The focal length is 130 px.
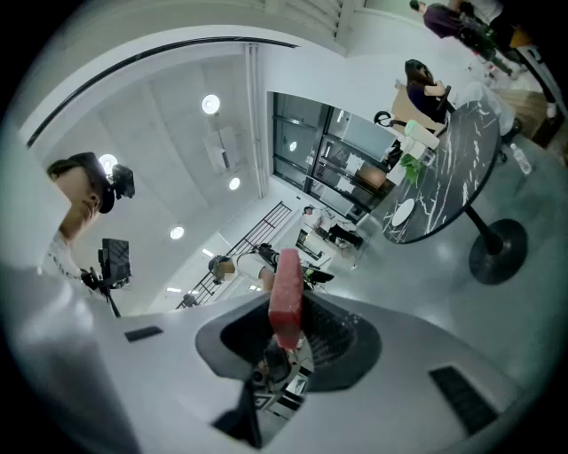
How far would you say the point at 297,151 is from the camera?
14.709ft

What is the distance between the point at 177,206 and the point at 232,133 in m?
3.303

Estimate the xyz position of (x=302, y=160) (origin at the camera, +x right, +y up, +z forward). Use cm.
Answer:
(54.2, 245.2, 470.5)

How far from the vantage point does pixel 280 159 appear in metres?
5.246

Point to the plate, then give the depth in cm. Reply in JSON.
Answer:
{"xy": [404, 213], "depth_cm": 50.4}

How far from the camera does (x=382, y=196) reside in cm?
360.5

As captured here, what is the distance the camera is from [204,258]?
550.4 cm

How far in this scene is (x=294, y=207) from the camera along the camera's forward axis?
6471 millimetres

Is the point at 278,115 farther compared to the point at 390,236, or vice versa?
the point at 278,115

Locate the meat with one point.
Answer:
(287,290)

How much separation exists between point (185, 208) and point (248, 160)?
10.754 feet

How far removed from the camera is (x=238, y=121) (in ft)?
12.693

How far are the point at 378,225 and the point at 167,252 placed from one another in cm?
746.1

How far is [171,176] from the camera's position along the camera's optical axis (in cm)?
349.8

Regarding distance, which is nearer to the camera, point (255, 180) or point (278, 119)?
point (278, 119)

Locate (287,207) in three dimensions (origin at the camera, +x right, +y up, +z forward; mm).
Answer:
(-25, 917, 6545)

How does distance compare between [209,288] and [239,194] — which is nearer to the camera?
[209,288]

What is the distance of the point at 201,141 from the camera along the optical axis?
3498 mm

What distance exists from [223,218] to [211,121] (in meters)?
4.212
